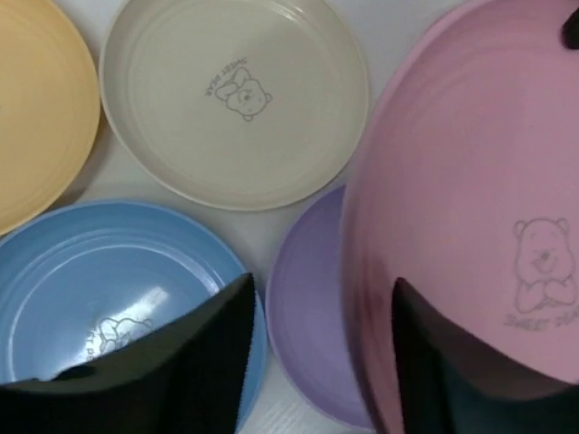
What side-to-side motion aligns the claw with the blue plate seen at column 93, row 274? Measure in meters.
0.168 m left.
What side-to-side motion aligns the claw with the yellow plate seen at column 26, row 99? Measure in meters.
0.219 m left.
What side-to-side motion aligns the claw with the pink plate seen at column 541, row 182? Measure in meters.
0.085 m right.
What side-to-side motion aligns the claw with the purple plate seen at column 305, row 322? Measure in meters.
0.022 m left.
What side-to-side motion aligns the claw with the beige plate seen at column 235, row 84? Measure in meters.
0.080 m left.
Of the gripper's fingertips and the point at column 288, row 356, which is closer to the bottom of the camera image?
The point at column 288, row 356.
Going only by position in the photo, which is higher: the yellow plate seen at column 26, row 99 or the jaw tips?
The yellow plate seen at column 26, row 99.
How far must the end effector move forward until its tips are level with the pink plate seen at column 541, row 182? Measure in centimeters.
5.3 cm.
